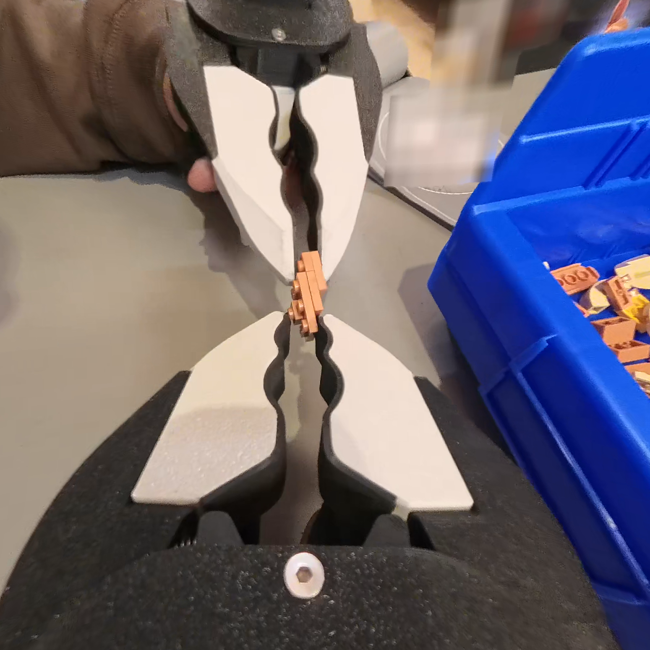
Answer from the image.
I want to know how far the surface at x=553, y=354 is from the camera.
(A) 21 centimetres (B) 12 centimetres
(B) 12 centimetres
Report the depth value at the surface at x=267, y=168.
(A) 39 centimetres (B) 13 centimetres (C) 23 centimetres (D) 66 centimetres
(B) 13 centimetres
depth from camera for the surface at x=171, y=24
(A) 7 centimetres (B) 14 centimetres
(B) 14 centimetres
